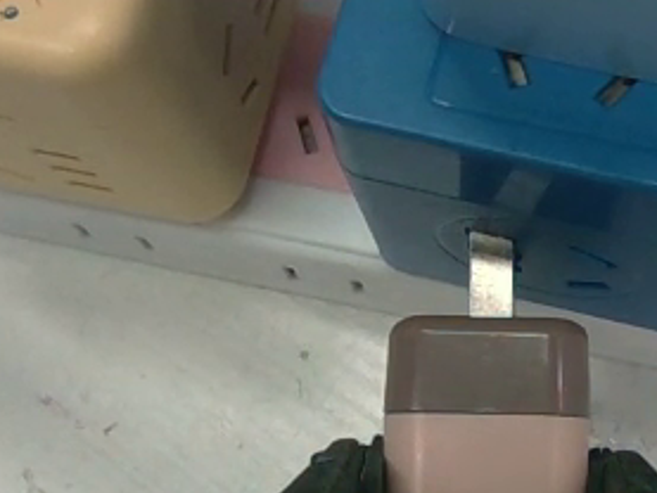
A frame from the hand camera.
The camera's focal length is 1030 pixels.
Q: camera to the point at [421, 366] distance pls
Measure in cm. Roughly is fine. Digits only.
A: 13
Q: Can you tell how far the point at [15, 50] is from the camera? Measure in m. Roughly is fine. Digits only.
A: 0.14
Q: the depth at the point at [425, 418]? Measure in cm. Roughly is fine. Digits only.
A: 13
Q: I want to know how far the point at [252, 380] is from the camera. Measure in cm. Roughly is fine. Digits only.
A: 21
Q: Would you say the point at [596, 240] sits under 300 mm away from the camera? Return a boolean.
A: True
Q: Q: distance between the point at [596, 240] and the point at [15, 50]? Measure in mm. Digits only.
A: 77
